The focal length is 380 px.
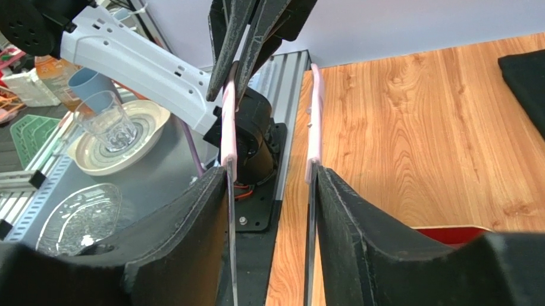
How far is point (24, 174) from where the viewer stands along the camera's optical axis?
753 mm

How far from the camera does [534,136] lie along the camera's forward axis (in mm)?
482

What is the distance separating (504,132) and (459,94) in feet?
0.30

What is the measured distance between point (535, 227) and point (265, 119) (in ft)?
1.08

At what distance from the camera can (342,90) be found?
0.66m

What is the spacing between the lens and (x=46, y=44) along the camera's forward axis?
40.1cm

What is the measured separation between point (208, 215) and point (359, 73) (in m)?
0.61

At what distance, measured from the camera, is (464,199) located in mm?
460

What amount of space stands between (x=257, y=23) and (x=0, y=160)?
10.058 ft

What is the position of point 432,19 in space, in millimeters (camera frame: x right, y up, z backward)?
(283, 238, -665)

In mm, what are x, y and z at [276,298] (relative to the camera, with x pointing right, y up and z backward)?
(5, -169, -455)

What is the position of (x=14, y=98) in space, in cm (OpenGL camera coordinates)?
(-206.3, 43.9, -301.2)

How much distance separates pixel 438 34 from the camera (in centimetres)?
68.3

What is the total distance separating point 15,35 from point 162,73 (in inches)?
6.21

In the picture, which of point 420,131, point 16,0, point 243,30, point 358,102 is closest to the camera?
point 243,30

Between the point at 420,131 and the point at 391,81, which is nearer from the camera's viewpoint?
the point at 420,131

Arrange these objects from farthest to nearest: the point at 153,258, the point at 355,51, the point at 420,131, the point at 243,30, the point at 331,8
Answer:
the point at 355,51
the point at 331,8
the point at 420,131
the point at 243,30
the point at 153,258

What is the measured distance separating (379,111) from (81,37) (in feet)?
1.39

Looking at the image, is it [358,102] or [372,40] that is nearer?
[358,102]

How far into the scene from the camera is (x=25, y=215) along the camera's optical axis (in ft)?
2.30

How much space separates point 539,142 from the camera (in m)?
0.47

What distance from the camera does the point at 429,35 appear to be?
68.8 centimetres
